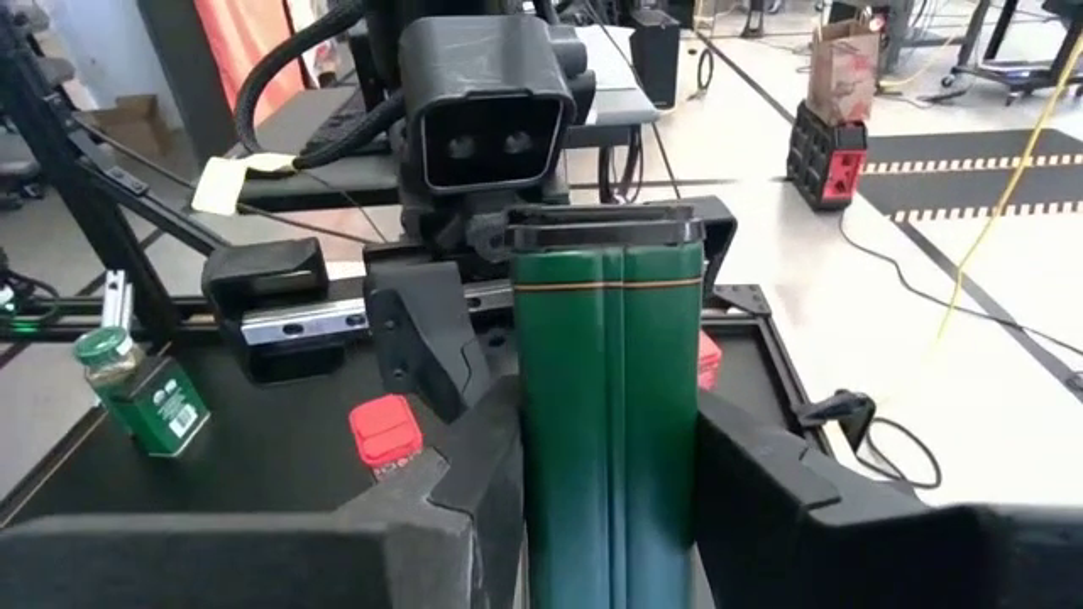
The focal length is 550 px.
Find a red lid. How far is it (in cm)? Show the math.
Location: (384, 428)
Edges: (356, 439), (416, 420)
Apparent size = √((416 - 356)² + (439 - 420)²) = 63 px
Physical size ≈ 4.9 cm
Depth = focal length × physical size / apparent size = 550 × 4.9 / 63 = 42.8 cm
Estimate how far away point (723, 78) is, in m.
4.698
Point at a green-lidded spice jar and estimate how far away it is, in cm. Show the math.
Location: (141, 383)
Edges: (93, 332), (190, 438)
Apparent size = √((190 - 93)² + (438 - 332)²) = 144 px
Physical size ≈ 13.5 cm
Depth = focal length × physical size / apparent size = 550 × 13.5 / 144 = 51.6 cm
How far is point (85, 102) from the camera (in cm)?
305.4
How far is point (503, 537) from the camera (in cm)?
7.8
